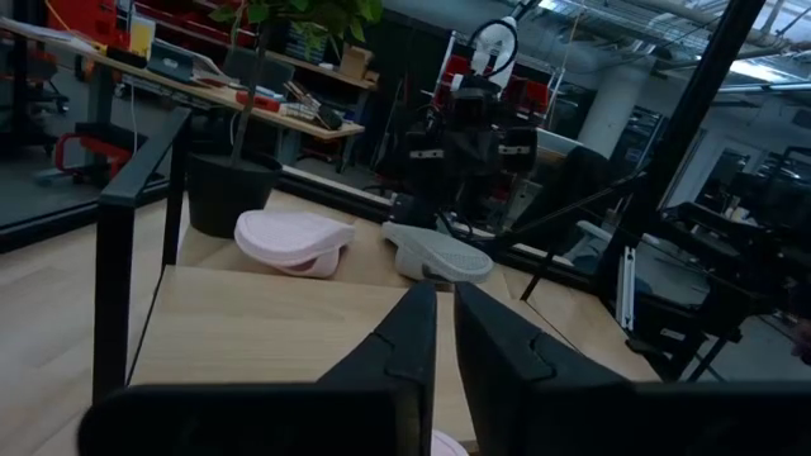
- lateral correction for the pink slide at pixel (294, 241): left
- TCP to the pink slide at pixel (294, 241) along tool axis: 29 cm
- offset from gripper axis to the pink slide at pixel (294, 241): 13 cm left; 10 cm down
